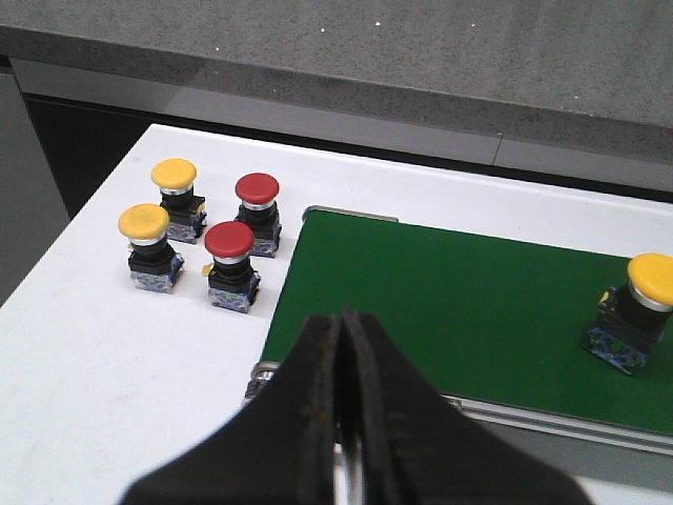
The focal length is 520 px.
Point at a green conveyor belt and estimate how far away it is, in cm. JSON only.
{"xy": [491, 315], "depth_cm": 37.0}
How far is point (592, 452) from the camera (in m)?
0.337
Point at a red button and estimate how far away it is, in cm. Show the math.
Position in the image: (256, 188)
Opposite edges: (236, 188), (279, 188)
Apparent size = 279 - 236 = 43 px
Actual size ≈ 3.7 cm
Depth = focal length · actual size / apparent size = 520 · 3.7 / 43 = 44.7 cm
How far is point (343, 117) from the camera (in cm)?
59.2
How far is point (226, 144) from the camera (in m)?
0.616
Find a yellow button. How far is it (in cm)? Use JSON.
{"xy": [650, 270], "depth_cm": 32.6}
